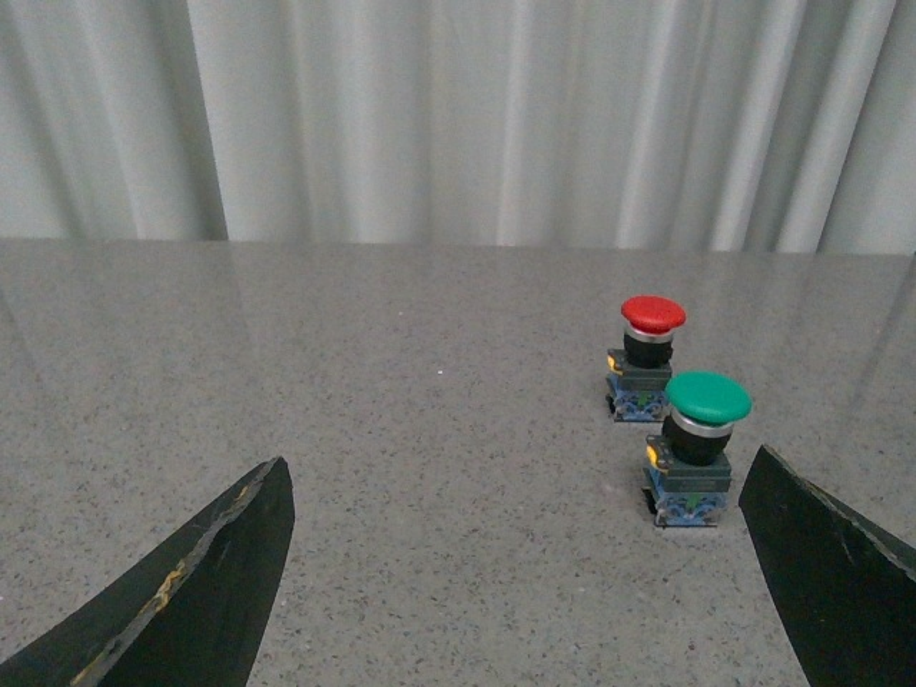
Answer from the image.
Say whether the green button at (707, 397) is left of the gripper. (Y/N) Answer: N.
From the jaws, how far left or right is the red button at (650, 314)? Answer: Right 4.1 inches.
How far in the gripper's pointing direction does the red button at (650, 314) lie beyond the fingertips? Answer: 8.8 inches.
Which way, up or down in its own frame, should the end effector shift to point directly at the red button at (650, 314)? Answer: Down.
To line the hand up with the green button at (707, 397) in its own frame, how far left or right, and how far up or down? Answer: Right 4.1 inches; down 3.2 inches.
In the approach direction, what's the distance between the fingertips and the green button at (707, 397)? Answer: 5.4 inches.
